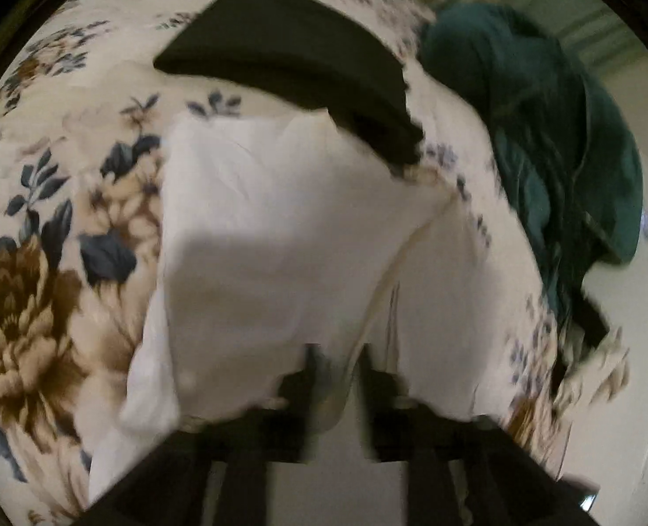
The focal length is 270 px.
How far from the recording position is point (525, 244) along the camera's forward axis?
1.244 ft

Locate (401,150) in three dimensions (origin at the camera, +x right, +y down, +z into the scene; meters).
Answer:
(0.077, -0.114, 0.245)

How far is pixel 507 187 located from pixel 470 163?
3.68 inches

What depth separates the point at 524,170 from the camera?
1.196 feet

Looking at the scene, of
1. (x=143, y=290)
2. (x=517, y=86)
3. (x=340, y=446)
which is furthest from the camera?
(x=517, y=86)

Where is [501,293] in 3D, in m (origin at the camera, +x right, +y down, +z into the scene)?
(0.251, 0.040, 0.318)

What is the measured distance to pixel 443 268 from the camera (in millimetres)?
276

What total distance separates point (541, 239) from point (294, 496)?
540 mm

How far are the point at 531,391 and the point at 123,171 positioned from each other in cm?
60.3

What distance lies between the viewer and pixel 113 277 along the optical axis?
14.0 centimetres

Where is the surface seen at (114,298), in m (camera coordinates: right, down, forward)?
(-0.140, 0.021, 0.137)

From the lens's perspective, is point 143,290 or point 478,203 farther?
point 478,203

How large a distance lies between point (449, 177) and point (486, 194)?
0.089m

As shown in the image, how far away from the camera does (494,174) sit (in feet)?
1.244

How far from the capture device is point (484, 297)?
29.8 cm

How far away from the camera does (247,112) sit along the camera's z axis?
0.207 meters

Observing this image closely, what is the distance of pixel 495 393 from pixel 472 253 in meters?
0.192

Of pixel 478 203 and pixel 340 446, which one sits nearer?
pixel 340 446

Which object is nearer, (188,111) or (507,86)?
(188,111)

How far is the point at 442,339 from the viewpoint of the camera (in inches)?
9.97

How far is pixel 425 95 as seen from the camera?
353 mm

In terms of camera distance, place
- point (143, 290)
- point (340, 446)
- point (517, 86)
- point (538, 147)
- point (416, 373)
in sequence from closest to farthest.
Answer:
point (143, 290), point (340, 446), point (416, 373), point (517, 86), point (538, 147)

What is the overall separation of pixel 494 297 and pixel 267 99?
0.357 meters
